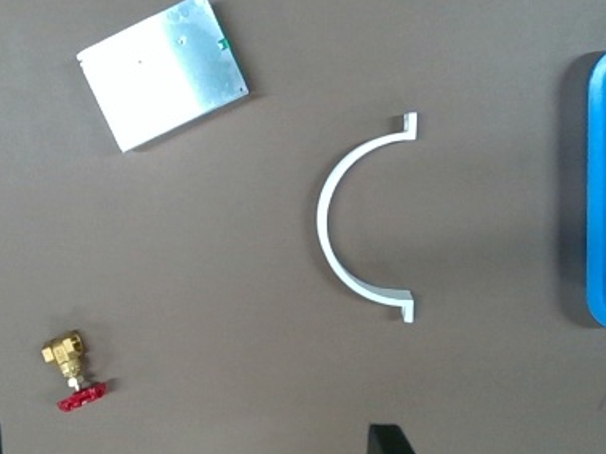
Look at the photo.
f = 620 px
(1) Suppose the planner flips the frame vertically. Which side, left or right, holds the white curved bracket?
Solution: Right
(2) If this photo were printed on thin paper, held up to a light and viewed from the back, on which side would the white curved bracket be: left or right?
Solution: Left
